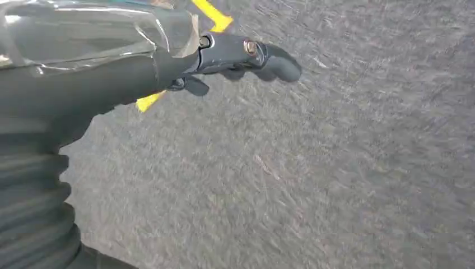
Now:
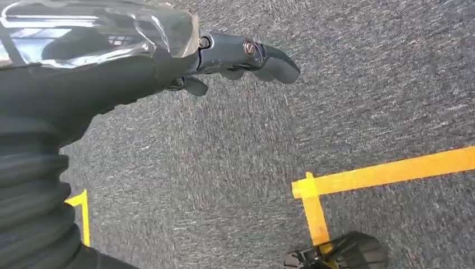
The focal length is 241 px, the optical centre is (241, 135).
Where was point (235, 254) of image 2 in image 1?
out of view
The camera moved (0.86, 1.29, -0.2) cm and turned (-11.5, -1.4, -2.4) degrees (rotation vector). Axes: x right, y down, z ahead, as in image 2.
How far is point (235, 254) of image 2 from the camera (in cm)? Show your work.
Same point in image 1: out of view, so can't triangulate
Estimated depth ≈ 31.6 cm
